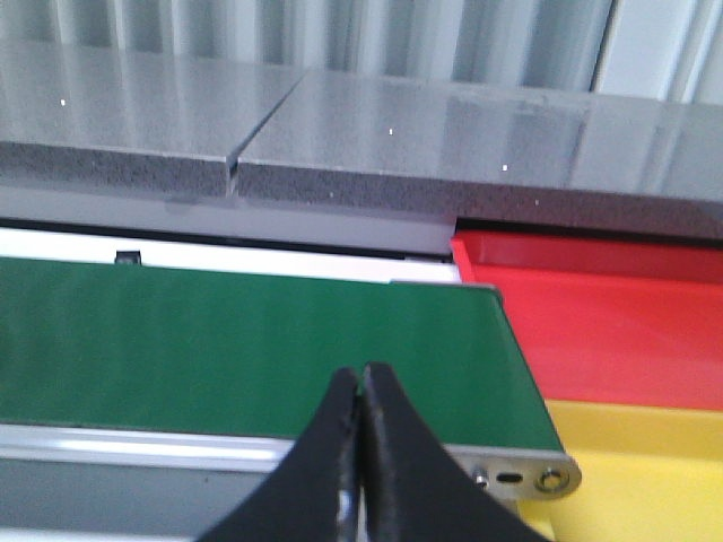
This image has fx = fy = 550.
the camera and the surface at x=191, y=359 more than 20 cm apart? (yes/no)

yes

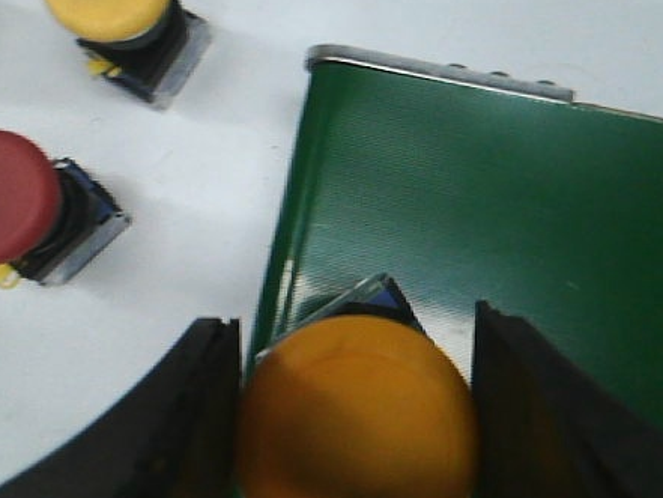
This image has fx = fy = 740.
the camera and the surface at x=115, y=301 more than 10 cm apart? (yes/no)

yes

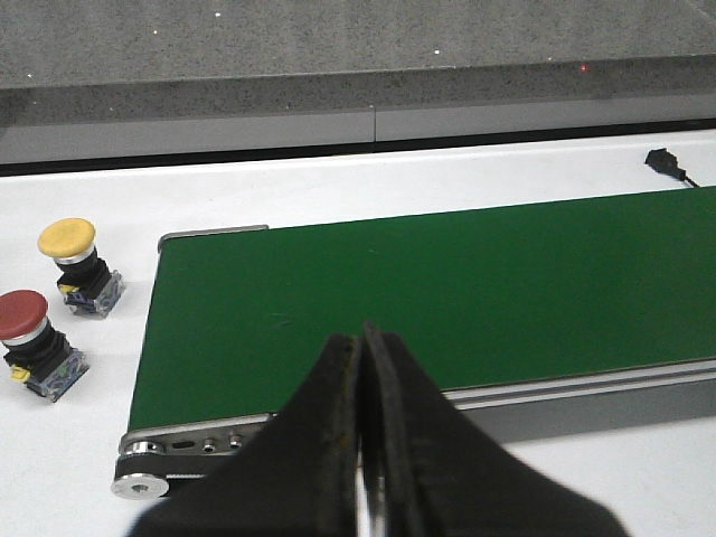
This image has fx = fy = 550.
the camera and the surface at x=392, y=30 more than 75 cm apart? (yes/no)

no

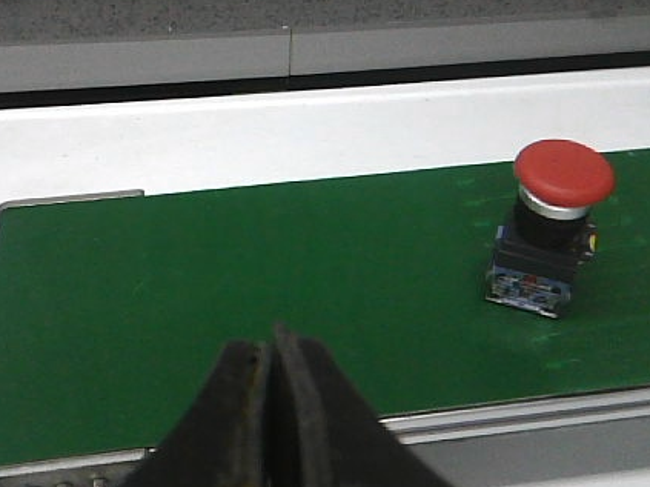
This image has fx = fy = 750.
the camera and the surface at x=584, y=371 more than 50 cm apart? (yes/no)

no

